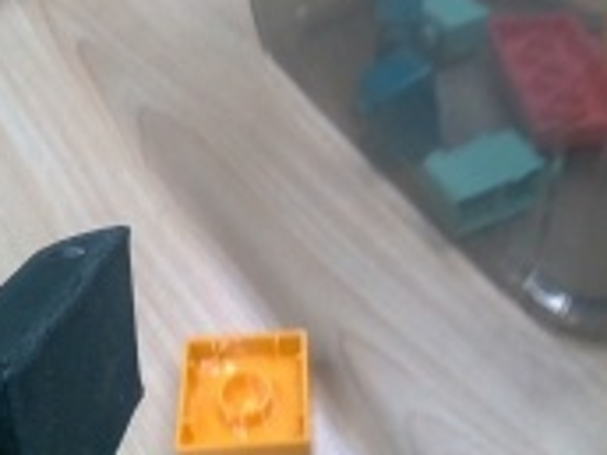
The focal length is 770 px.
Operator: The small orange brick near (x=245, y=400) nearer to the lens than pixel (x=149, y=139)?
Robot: yes
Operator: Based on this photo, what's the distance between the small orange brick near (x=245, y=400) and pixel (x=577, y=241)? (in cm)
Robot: 8.9 centimetres
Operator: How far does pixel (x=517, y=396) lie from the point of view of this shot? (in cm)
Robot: 19.5 centimetres
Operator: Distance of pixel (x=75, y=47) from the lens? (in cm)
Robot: 32.3 centimetres
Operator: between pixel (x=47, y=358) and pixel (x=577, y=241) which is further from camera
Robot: pixel (x=577, y=241)
